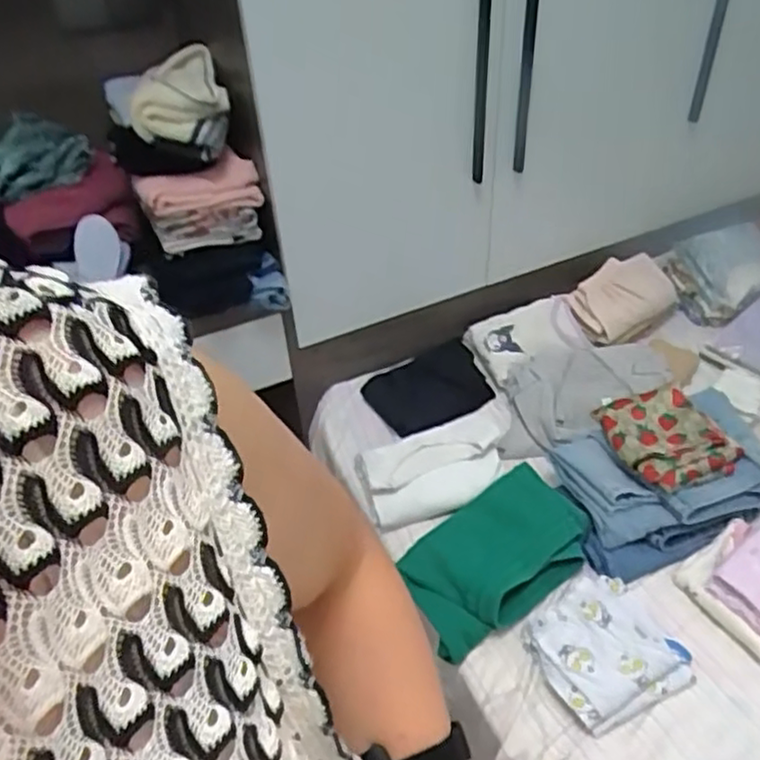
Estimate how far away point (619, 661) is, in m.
0.918
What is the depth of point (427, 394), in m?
1.308
